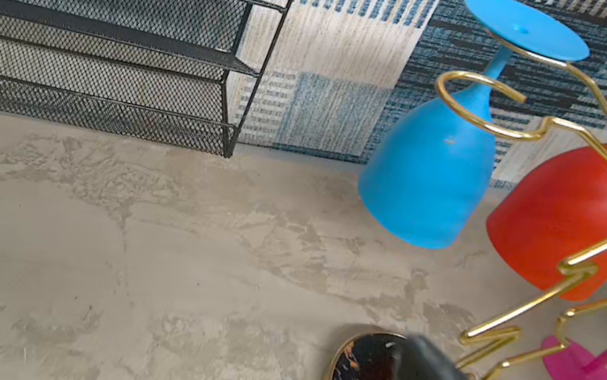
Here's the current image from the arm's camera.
### Find which of the spot at pixel column 327, row 346 and the spot at pixel column 283, row 130 lies farther from the camera.
A: the spot at pixel column 283, row 130 B: the spot at pixel column 327, row 346
A

### Given the spot at pixel column 410, row 103 and the spot at pixel column 347, row 286, return the one farther from the camera.
A: the spot at pixel column 347, row 286 B: the spot at pixel column 410, row 103
B

### Tell me the distance between the camera and the spot at pixel column 44, row 2.
A: 0.063 meters B: 0.123 meters C: 0.471 meters D: 0.241 meters
C

### Find the distance between the spot at pixel column 16, row 236 and the camera.
A: 0.250 meters B: 0.433 meters
B

### How far off is the spot at pixel column 587, row 34 from whoever took this picture?
A: 2.261 meters B: 1.247 meters C: 0.688 meters D: 0.379 meters
C

